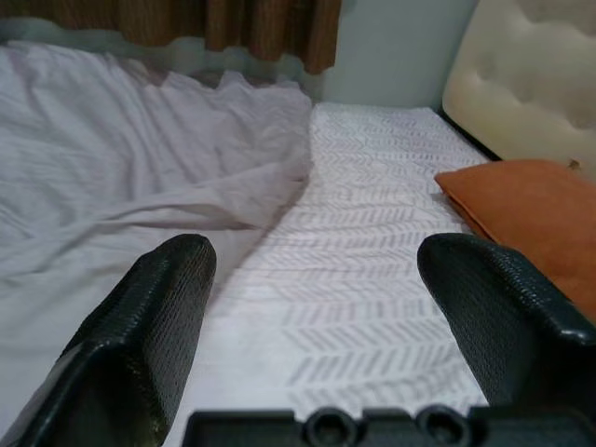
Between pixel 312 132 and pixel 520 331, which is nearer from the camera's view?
pixel 520 331

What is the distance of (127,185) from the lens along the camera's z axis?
1.919 ft

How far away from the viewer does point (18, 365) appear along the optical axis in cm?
29.9

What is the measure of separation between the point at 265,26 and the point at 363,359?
786 millimetres

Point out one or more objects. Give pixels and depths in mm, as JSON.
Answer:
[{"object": "orange pillow", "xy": [521, 206], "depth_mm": 582}]

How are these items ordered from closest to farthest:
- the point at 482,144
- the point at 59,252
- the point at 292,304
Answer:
the point at 59,252, the point at 292,304, the point at 482,144

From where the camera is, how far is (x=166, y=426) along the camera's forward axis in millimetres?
71

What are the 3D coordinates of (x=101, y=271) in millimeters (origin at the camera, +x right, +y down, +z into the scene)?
(-196, 50, 379)

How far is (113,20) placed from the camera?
3.003ft

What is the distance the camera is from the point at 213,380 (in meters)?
0.380

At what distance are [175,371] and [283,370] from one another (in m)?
0.352

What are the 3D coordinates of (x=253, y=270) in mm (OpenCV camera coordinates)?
(-59, 66, 509)

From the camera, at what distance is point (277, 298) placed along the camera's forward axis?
477 millimetres

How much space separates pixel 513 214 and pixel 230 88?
707 mm

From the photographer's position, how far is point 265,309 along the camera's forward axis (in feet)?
1.507

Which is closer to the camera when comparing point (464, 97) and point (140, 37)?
point (140, 37)

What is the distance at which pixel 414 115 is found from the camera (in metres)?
1.094

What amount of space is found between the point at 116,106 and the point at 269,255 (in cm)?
51.8
